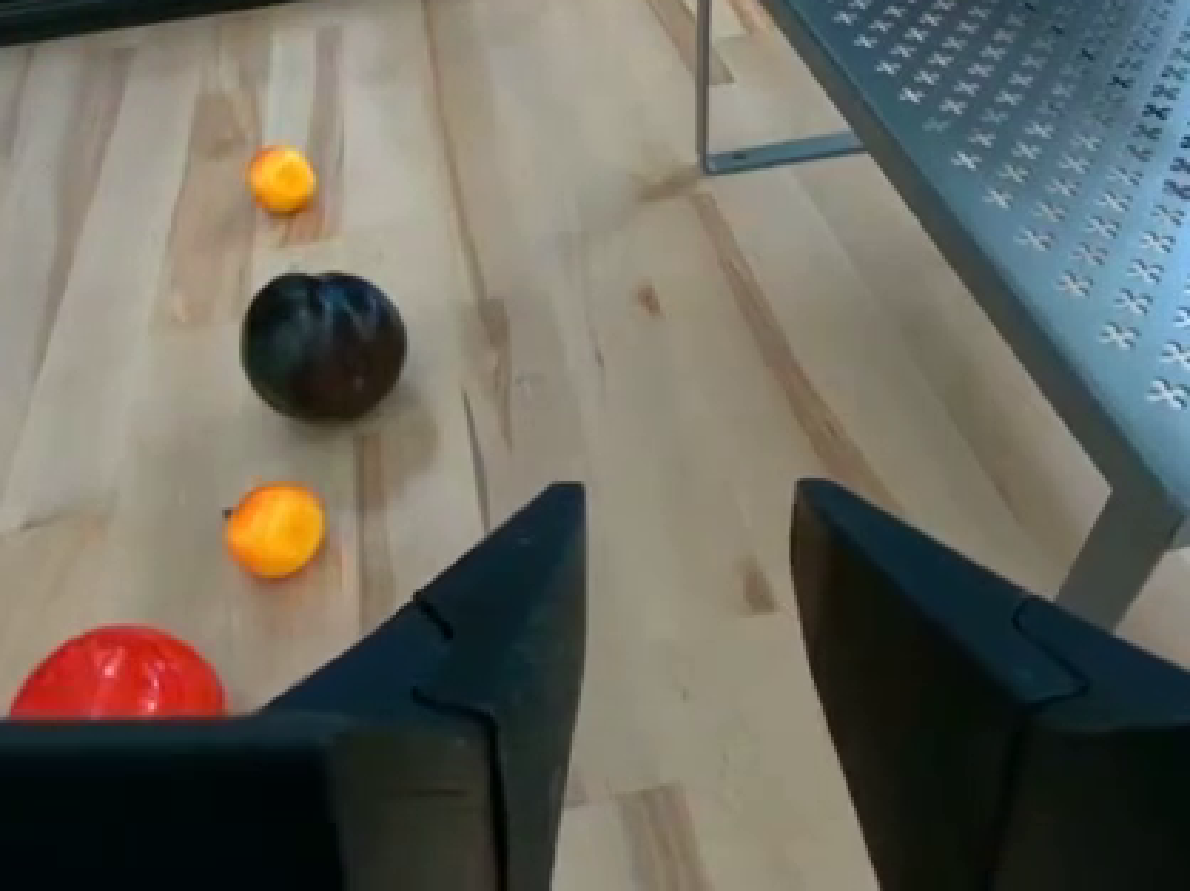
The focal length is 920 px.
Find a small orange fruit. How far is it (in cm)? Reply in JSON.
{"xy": [274, 522], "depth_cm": 30.2}
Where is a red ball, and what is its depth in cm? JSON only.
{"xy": [123, 673], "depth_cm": 24.7}
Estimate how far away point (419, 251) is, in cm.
43.8
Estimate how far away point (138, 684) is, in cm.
24.6
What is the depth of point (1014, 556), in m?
0.306
